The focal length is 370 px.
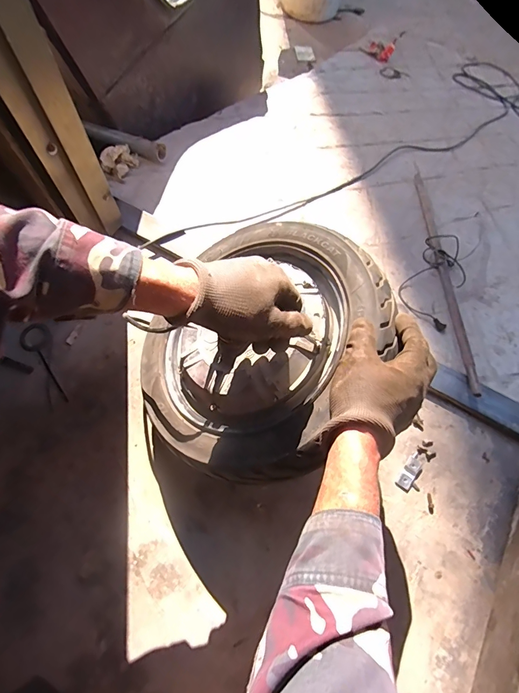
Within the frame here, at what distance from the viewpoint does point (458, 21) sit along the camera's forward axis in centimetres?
165.1

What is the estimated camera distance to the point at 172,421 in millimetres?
483

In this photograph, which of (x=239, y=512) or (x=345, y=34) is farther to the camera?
(x=345, y=34)

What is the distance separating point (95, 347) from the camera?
0.62 metres

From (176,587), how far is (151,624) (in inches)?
2.08

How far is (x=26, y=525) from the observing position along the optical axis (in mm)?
528

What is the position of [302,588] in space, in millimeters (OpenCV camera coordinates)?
(31, 177, 270)

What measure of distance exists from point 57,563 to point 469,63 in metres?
2.13

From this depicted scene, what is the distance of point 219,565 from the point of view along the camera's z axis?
0.52 metres

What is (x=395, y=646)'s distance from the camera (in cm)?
50.9

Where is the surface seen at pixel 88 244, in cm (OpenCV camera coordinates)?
(-12.4, -7.4, 26.7)

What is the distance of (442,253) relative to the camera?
0.78m

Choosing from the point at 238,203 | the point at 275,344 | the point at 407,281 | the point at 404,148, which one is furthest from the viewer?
the point at 404,148

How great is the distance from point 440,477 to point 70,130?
728mm

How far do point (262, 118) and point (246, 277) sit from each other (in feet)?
2.87

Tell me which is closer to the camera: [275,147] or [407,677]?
[407,677]

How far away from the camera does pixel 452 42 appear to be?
1.57m

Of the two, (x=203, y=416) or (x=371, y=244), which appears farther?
(x=371, y=244)

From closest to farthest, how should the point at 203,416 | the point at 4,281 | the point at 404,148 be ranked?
1. the point at 4,281
2. the point at 203,416
3. the point at 404,148

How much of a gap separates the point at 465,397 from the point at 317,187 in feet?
1.86

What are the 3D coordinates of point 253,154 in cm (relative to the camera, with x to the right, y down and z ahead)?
(-1.4, -47.4, 91.0)

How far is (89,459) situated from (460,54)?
203.5cm

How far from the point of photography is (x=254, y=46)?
111.9cm
